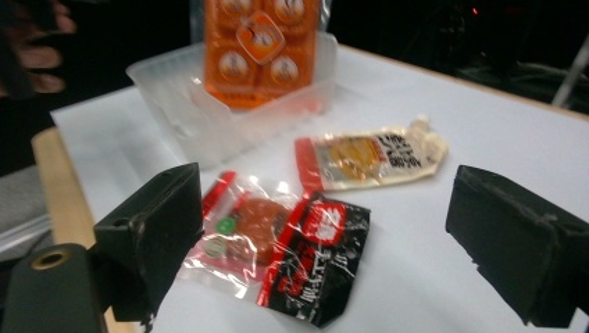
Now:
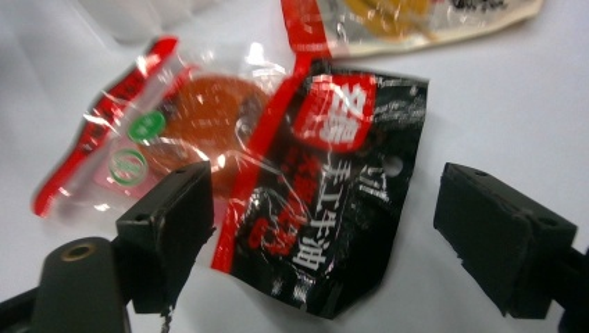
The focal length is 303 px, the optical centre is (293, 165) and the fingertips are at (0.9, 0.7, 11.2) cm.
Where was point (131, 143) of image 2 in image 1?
[216, 234]
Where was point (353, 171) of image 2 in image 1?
[331, 255]
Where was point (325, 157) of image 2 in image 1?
[317, 247]
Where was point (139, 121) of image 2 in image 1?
[220, 222]
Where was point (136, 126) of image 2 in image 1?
[219, 225]
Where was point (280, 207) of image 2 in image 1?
[294, 271]
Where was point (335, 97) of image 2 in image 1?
[324, 214]
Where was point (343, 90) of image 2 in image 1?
[328, 211]
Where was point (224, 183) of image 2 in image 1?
[265, 258]
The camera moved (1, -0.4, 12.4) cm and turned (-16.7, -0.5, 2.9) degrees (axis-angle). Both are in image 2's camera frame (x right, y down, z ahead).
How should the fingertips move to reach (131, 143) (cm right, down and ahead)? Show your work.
In image 1: (216, 234)
Lens distortion: small
Without the rotation = (216, 234) rotated by (16.7, 0.5, -2.9) degrees = (222, 148)
Disparity in x = 222 - 131 = 91 px
Pixels from centre = 222 - 293 = -71 px
Depth = (focal length * move right - pixels from centre * move ahead) / disparity = (303 * 1 - (-71) * 12.4) / 91 = (303 - (-880.4)) / 91 = 1183.4 / 91 = 13.0 cm
Right of the camera = (x - centre x) * depth / focal length = (131 - 293) * 13.0 / 303 = -7.0 cm
Down from the camera = (y - centre y) * depth / focal length = (143 - 165) * 13.0 / 303 = -0.9 cm
Offset = (right, down, depth) - fingertips = (-7.0, -0.9, 13.0) - (0.9, 0.7, 11.2) = (-7.9, -1.6, 1.8) cm
Between the fingers? no
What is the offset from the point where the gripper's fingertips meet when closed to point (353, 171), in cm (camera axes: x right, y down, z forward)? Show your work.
In image 1: (331, 255)
Lens distortion: small, but the shift is too small to rely on once the turn is undone
Estimated depth ≈ 11.9 cm
Right of the camera = (x - centre x) * depth / focal length = (353 - 293) * 11.9 / 303 = 2.4 cm
Down from the camera = (y - centre y) * depth / focal length = (171 - 165) * 11.9 / 303 = 0.2 cm
Offset = (right, down, depth) - fingertips = (2.4, 0.2, 11.9) - (0.9, 0.7, 11.2) = (1.5, -0.5, 0.7) cm
Between the fingers? maybe
